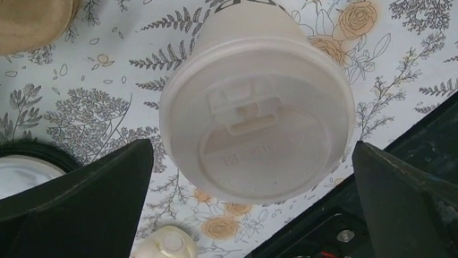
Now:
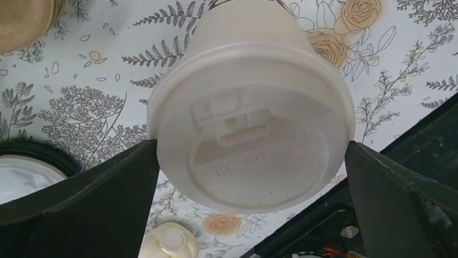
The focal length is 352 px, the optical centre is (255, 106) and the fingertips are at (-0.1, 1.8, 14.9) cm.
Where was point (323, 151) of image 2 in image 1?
[325, 141]
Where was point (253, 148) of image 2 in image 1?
[261, 139]
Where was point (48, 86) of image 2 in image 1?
[56, 88]
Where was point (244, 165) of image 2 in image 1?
[251, 154]
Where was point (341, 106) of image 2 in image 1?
[344, 99]
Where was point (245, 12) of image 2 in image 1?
[252, 13]
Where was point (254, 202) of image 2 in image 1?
[258, 192]
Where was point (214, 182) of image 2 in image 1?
[221, 171]
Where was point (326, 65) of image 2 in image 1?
[332, 61]
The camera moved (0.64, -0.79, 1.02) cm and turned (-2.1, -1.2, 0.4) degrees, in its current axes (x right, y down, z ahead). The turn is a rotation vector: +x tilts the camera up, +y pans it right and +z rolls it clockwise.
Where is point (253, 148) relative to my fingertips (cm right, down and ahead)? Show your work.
Match in image 1: (261, 139)
Lens distortion: small
Corrected for the turn = (261, 139) rotated by (2.1, 1.2, -0.4) degrees = (269, 126)
Disparity in y = 126 - 148 = -22 px
Pixels from centre = 126 - 106 = 20 px
Depth = (focal length · move down - pixels from centre · move ahead) / disparity = (352 · (-0.79) - 20 · 1.02) / (-22) = (-278.08 - 20.4) / (-22) = -298.48 / (-22) = 13.6 cm
Right of the camera = (x - centre x) · depth / focal length = (253 - 255) · 13.6 / 352 = -0.1 cm
Down from the camera = (y - centre y) · depth / focal length = (148 - 106) · 13.6 / 352 = 1.6 cm
From the fingertips = (right, down, depth) - fingertips = (-0.1, 1.6, 13.6) - (-0.1, 1.8, 14.9) = (0.0, -0.2, -1.3) cm
Is that point where the fingertips would close? maybe
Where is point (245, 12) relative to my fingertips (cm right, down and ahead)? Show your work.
Match in image 1: (252, 13)
Lens distortion: small, but the shift is too small to rely on once the turn is undone
Estimated depth ≈ 17.2 cm
Right of the camera = (x - centre x) · depth / focal length = (245 - 255) · 17.2 / 352 = -0.5 cm
Down from the camera = (y - centre y) · depth / focal length = (12 - 106) · 17.2 / 352 = -4.6 cm
From the fingertips = (right, down, depth) - fingertips = (-0.5, -4.6, 17.2) - (-0.1, 1.8, 14.9) = (-0.4, -6.4, 2.3) cm
Is that point where the fingertips would close? no
